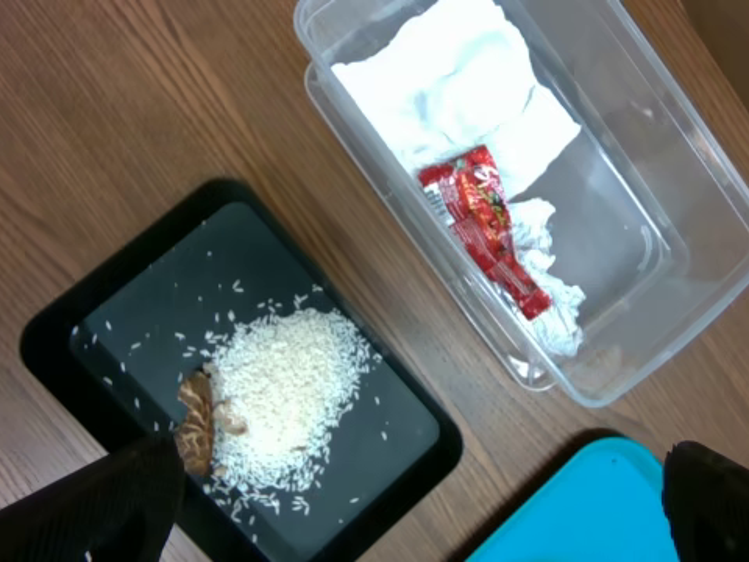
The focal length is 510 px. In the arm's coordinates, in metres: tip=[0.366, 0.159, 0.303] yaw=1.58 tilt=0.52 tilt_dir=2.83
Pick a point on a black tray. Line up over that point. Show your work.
Black tray: at (217, 242)
Spot straight below the gripper: (354, 339)
Error right in the image ≈ -0.103 m
Error up in the image ≈ 0.073 m
Image right, in the arm's axes = (cos(yaw), sin(yaw)) = (cos(1.58), sin(1.58)) = (-0.009, 1.000)
Image up, in the arm's axes = (-sin(yaw), cos(yaw)) = (-1.000, -0.009)
Move = error right · image right + error up · image up = -0.103 · (-0.009, 1.000) + 0.073 · (-1.000, -0.009) = (-0.072, -0.104) m
New position = tip + move = (0.366, 0.159) + (-0.072, -0.104) = (0.294, 0.055) m
Distance to move = √((-0.072)² + (-0.104)²) = 0.126 m
Lined up before moving (within 0.02 m)? 0.126 ≥ 0.02, so no
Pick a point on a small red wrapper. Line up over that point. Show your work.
Small red wrapper: at (464, 189)
Spot straight below the gripper: (354, 339)
Error right in the image ≈ 0.078 m
Error up in the image ≈ 0.115 m
Image right, in the arm's axes = (cos(yaw), sin(yaw)) = (cos(1.58), sin(1.58)) = (-0.009, 1.000)
Image up, in the arm's axes = (-sin(yaw), cos(yaw)) = (-1.000, -0.009)
Move = error right · image right + error up · image up = 0.078 · (-0.009, 1.000) + 0.115 · (-1.000, -0.009) = (-0.116, 0.077) m
New position = tip + move = (0.366, 0.159) + (-0.116, 0.077) = (0.250, 0.236) m
Distance to move = √((-0.116)² + 0.077²) = 0.139 m
Lined up before moving (within 0.02 m)? 0.139 ≥ 0.02, so no
